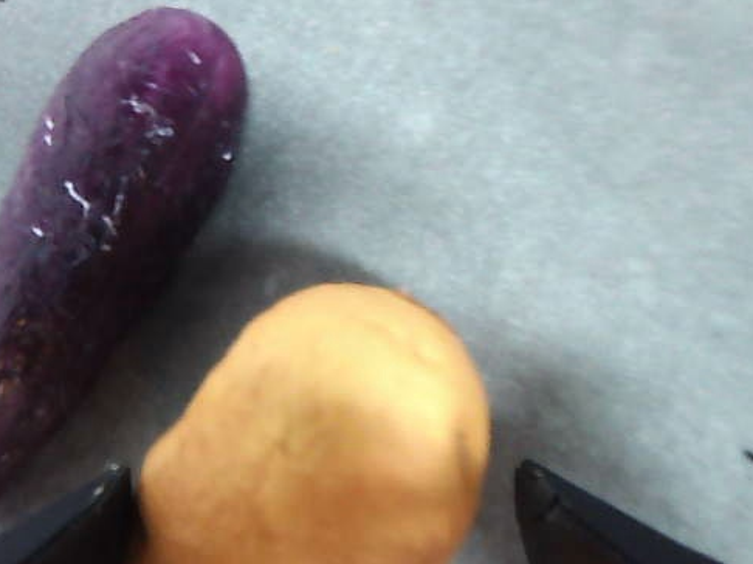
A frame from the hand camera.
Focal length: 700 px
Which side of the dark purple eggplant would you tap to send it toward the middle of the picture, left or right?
left

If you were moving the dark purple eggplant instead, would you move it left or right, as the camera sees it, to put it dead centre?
right

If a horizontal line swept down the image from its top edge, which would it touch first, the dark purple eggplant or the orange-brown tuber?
the dark purple eggplant

